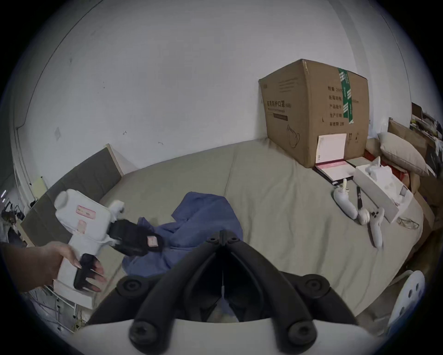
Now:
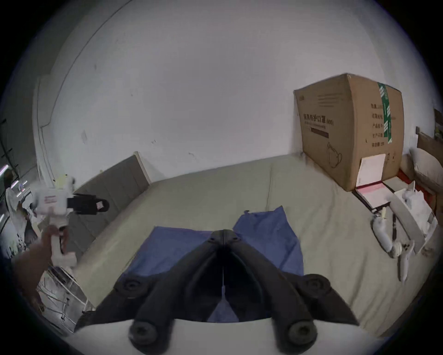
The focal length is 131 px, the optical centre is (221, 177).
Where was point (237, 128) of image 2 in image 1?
[203, 116]
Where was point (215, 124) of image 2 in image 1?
[182, 114]
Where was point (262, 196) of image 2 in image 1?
[223, 175]
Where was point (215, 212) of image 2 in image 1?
[180, 192]
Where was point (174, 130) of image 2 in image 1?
[143, 120]
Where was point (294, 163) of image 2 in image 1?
[257, 147]
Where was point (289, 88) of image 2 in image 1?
[254, 78]
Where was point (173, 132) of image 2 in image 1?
[143, 123]
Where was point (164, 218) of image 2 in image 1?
[135, 203]
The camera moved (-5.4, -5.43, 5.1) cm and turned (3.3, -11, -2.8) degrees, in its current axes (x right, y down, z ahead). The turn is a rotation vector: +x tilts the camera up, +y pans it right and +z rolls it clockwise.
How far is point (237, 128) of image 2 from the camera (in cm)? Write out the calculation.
In image 1: (203, 116)
Lens distortion: small
With the camera's turn undone = (203, 116) rotated by (-3.3, 11, 2.8) degrees = (231, 125)
Parallax in x = 231 − 237 = -6 px, too small to triangulate
Depth by eye ≈ 94.6 cm
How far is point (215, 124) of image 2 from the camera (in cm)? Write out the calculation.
In image 1: (182, 114)
Lens distortion: too large to triangulate
Depth by eye ≈ 95.6 cm
